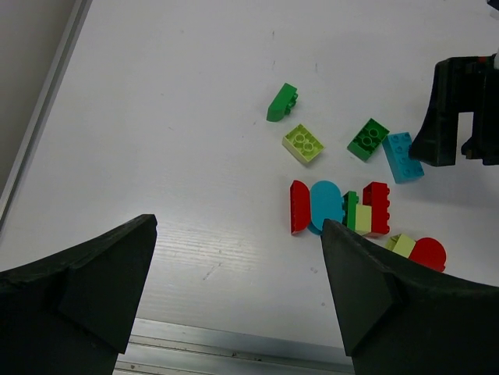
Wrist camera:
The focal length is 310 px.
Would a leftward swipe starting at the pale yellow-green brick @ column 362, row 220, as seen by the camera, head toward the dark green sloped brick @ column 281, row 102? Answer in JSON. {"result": "yes"}
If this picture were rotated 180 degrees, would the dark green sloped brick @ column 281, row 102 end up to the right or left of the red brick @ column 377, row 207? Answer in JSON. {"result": "right"}
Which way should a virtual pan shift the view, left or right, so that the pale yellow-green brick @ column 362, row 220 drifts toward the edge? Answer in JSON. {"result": "left"}
